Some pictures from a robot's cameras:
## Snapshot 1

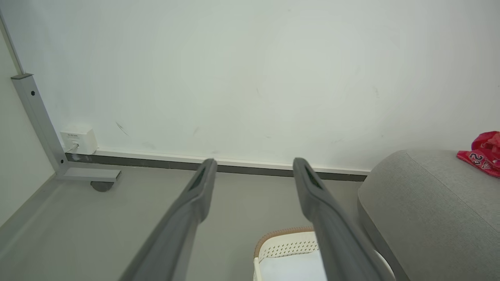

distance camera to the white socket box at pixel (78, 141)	66.1 cm
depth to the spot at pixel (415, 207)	47.3 cm
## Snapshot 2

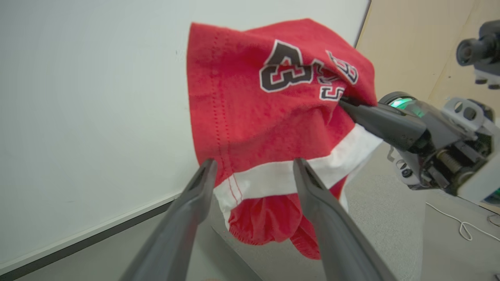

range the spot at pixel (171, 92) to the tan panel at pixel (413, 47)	133.2 cm
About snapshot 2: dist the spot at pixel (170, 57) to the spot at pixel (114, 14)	16.2 cm
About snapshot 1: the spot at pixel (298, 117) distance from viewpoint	73.3 cm
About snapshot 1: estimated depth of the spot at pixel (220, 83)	64.1 cm
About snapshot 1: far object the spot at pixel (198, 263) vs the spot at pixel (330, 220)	the spot at pixel (198, 263)
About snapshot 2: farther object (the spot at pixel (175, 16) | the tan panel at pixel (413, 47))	the tan panel at pixel (413, 47)
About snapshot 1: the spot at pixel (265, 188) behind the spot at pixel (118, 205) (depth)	18.0 cm
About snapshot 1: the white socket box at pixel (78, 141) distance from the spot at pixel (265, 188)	72.0 cm
